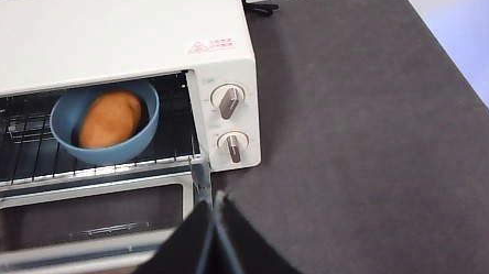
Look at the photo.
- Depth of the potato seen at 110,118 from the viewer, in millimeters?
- The potato seen at 110,118 sits about 562 mm away.
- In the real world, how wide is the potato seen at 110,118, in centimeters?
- Something like 6.6 cm.
